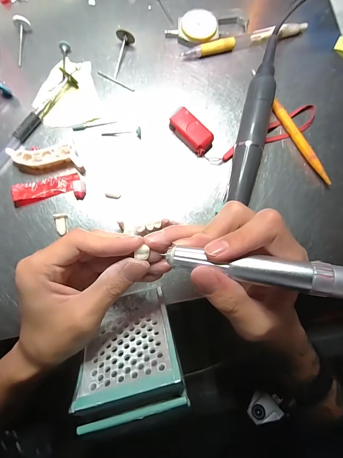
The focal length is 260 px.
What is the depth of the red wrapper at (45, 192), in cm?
25.1
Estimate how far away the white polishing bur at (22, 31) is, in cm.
27.5
